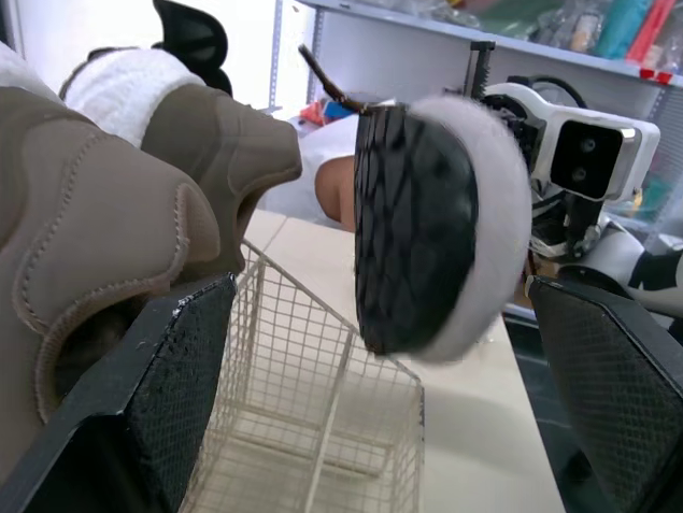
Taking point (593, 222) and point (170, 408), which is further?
point (593, 222)

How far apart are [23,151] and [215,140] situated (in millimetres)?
86

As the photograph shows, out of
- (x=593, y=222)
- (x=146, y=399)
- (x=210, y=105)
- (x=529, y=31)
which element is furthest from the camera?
(x=529, y=31)

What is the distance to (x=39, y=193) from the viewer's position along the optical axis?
93 millimetres

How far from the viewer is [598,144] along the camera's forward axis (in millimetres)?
235

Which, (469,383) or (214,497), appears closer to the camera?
(214,497)

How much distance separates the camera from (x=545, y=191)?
29.0 cm

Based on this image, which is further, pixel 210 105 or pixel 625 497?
pixel 210 105

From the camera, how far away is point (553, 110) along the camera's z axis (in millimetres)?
261

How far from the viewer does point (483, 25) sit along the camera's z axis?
4.025 ft

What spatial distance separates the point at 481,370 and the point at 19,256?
512mm

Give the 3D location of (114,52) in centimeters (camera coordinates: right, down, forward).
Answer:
(-9.6, -8.6, 17.5)

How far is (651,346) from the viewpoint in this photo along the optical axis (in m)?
0.07

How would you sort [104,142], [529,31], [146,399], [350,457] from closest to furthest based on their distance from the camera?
[146,399]
[104,142]
[350,457]
[529,31]

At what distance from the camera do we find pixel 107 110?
0.17 meters

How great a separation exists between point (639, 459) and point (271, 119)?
183mm

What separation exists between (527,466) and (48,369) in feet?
1.44

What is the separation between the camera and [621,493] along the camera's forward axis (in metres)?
0.07

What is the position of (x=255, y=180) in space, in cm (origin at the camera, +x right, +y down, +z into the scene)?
(-3.9, -3.4, 19.1)

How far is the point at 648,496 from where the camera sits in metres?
0.06

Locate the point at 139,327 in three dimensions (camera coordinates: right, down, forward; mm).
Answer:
(-33, 12, 69)

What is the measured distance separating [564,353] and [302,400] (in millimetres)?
364

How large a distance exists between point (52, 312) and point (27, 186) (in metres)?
0.03
